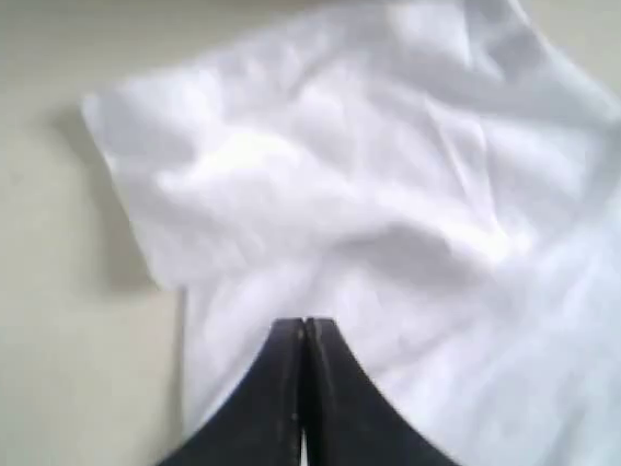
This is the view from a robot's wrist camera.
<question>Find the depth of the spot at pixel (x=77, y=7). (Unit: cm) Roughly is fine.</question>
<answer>Close to 23 centimetres.</answer>
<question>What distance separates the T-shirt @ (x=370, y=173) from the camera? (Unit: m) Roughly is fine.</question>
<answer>0.21 metres, roughly.</answer>
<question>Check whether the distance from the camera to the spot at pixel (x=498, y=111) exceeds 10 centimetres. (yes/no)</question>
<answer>yes</answer>
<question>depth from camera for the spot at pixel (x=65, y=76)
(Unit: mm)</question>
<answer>223 millimetres or so.</answer>
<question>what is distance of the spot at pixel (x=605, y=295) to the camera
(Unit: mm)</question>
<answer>I'd say 193 millimetres.</answer>
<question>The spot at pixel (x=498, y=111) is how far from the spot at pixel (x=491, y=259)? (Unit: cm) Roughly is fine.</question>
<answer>~6 centimetres</answer>
